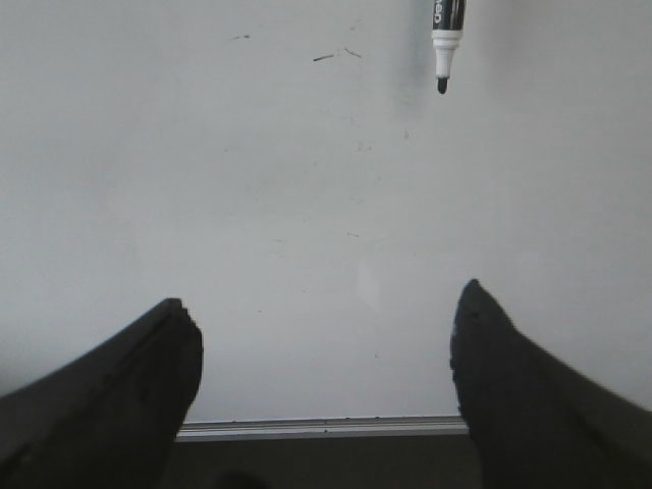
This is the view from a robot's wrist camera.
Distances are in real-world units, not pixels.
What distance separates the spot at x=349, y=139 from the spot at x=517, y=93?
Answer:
Approx. 0.096 m.
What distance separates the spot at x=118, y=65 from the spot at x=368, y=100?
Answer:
Approx. 0.136 m.
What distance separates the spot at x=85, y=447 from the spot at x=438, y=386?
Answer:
Approx. 0.333 m.
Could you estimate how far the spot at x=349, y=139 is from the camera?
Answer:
Approx. 0.289 m.
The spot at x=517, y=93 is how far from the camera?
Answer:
Approx. 0.280 m.
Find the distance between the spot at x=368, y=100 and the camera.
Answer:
Approx. 0.280 m.
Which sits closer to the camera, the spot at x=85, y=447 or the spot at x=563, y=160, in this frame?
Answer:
The spot at x=85, y=447.
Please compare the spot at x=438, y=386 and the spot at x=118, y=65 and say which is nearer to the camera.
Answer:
The spot at x=118, y=65.
